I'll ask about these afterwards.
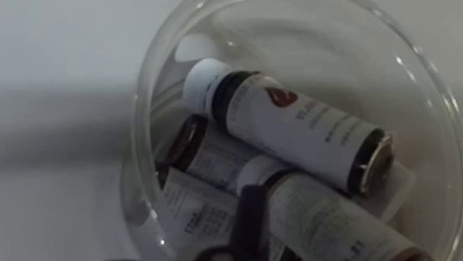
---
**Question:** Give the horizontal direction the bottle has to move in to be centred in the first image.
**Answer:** left

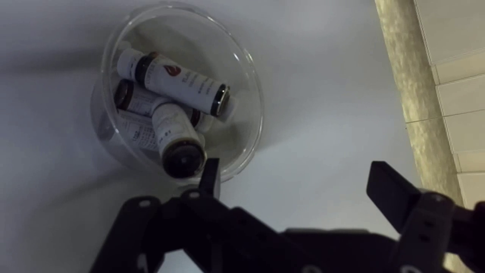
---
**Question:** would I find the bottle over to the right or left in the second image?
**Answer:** left

